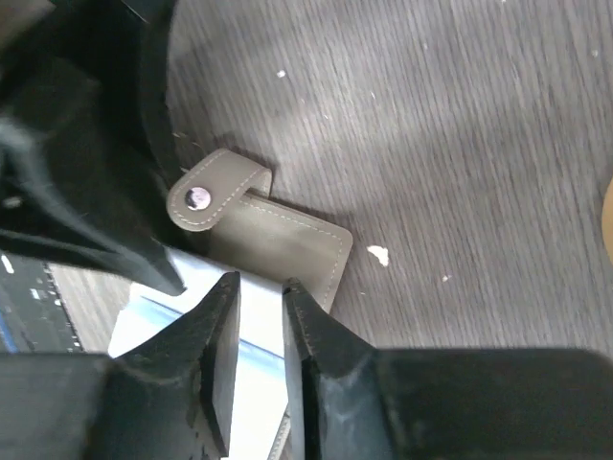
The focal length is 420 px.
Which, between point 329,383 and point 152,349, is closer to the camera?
point 329,383

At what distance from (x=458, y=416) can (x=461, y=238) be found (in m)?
0.140

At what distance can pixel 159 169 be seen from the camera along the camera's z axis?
0.144 m

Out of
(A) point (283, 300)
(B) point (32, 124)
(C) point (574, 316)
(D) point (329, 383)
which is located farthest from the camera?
(C) point (574, 316)

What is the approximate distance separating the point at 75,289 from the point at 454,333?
20.4 centimetres

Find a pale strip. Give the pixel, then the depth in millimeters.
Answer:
(258, 326), 184 millimeters

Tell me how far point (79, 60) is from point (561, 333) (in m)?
0.188

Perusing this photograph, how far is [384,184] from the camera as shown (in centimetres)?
16.6

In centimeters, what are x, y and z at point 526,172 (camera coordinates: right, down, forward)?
(7.6, -2.0, 15.2)

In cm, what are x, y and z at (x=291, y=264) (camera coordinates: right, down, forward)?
(-0.7, 1.5, 18.1)

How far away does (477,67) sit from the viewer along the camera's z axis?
5.77 inches

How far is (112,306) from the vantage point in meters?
0.226

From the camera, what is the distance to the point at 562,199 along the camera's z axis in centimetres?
15.1

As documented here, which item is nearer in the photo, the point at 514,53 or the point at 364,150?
the point at 514,53

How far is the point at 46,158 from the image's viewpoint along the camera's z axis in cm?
8.4

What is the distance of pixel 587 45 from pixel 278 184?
11.4 cm

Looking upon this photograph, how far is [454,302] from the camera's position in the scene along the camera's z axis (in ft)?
0.564

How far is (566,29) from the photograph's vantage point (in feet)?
0.451
